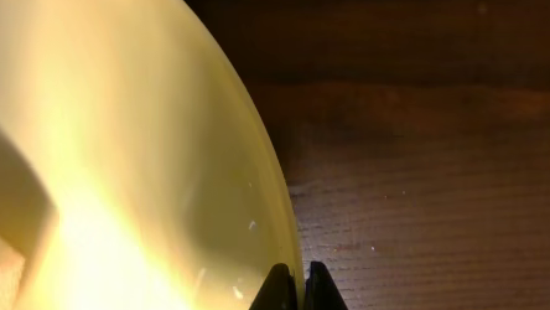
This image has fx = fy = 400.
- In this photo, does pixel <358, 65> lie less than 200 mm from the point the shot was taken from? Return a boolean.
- true
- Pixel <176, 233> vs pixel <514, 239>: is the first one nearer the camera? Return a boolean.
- true
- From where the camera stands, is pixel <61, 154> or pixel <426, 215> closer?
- It's pixel <61, 154>.
